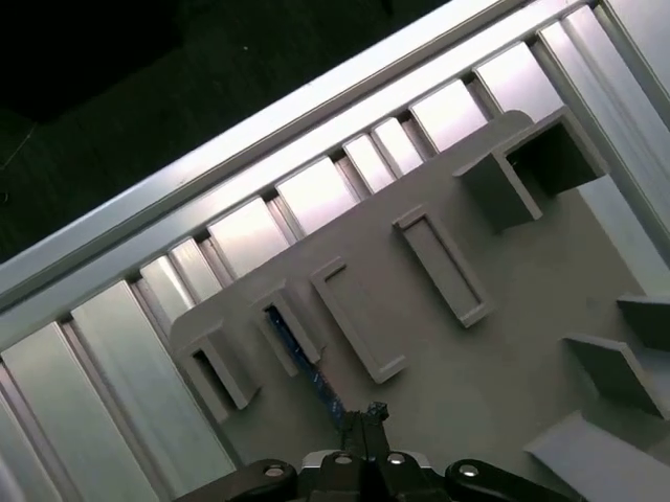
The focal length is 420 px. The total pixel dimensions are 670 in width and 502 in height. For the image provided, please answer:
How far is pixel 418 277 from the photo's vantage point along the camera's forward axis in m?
0.200

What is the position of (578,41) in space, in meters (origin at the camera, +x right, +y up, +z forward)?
(0.129, 0.113, 0.215)

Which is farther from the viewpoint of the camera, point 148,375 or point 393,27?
point 393,27

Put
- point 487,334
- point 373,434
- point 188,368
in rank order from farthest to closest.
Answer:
1. point 487,334
2. point 188,368
3. point 373,434

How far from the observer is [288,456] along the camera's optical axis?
0.197m

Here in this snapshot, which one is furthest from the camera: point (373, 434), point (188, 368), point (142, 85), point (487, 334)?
point (142, 85)

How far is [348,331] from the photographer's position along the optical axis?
18.8 cm

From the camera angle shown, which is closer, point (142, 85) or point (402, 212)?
point (402, 212)

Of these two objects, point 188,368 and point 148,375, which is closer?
point 188,368

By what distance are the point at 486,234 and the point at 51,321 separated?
21.9 cm

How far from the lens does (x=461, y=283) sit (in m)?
0.191

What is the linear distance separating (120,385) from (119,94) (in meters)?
1.036

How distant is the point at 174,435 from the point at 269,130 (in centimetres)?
15.9

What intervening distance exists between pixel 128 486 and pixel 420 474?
16.5cm

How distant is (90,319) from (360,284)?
0.135 m

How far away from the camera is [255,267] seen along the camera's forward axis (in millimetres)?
206

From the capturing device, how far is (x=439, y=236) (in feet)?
0.623

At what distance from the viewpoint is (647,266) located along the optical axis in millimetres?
208

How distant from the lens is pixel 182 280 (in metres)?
0.208

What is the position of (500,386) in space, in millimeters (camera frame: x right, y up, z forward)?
(81, -63, 199)

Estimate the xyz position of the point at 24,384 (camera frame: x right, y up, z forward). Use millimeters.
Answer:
(-153, -63, 202)

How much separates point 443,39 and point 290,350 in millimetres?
174

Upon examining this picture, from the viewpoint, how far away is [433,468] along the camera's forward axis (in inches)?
7.76
